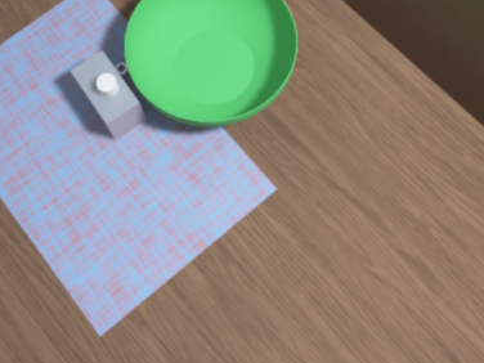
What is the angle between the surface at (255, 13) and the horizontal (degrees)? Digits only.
45
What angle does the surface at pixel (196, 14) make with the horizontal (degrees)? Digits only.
36
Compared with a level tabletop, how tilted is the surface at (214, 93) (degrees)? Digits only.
0
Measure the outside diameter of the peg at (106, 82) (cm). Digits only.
2.8
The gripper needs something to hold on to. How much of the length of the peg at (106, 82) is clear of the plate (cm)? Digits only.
2.1
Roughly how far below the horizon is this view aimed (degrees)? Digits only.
75
